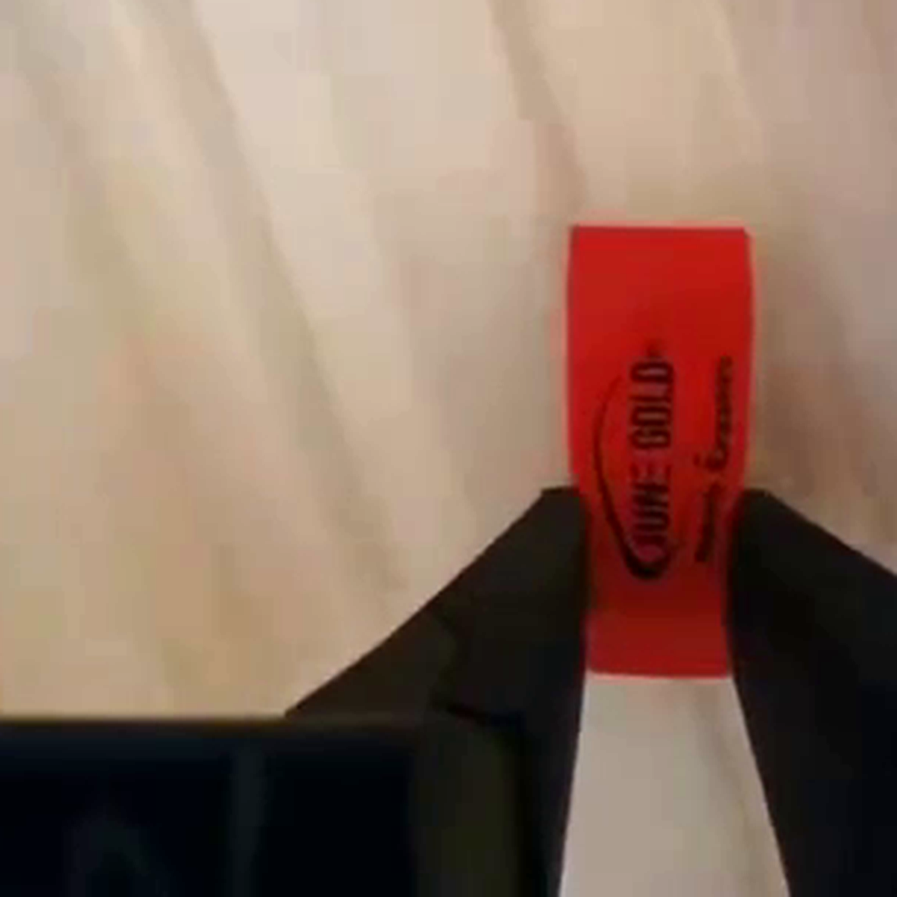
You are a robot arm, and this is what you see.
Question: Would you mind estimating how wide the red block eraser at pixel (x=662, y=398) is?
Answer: Approx. 0.7in

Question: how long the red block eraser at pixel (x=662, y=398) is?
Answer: Approx. 1.9in

